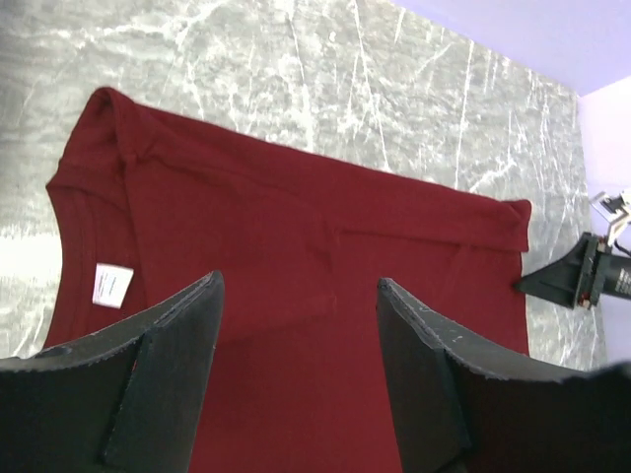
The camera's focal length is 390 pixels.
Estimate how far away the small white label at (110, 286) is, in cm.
32.2
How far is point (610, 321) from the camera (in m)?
0.72
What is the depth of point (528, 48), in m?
0.65
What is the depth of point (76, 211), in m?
0.31
